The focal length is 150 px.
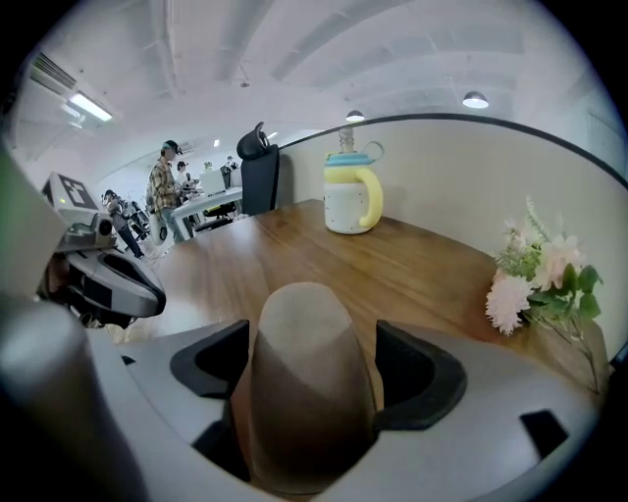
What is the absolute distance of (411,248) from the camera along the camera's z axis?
250 mm

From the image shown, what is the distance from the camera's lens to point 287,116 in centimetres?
327.8

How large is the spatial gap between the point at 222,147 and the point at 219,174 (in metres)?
2.74

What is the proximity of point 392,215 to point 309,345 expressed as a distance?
40.3 centimetres

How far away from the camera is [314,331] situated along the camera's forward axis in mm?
78

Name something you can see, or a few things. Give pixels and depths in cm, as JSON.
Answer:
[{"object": "beige slipper", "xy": [304, 323], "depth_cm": 8.5}]

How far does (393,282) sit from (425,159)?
0.30 metres

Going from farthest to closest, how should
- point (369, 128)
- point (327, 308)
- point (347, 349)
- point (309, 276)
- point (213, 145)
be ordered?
1. point (213, 145)
2. point (369, 128)
3. point (309, 276)
4. point (327, 308)
5. point (347, 349)

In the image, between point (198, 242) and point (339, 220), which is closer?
point (339, 220)

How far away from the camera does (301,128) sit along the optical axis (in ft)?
11.97

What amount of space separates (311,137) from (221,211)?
2537 mm

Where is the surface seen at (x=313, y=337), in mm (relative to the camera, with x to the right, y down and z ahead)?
(0, 49, 75)

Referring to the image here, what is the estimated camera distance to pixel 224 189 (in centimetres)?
155.7

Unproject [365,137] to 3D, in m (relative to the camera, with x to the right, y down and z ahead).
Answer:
(0.151, -0.320, 0.356)

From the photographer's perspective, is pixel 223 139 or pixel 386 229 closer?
pixel 386 229

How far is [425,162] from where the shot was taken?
0.26 m

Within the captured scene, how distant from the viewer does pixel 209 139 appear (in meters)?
2.80

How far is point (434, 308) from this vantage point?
5.53 inches
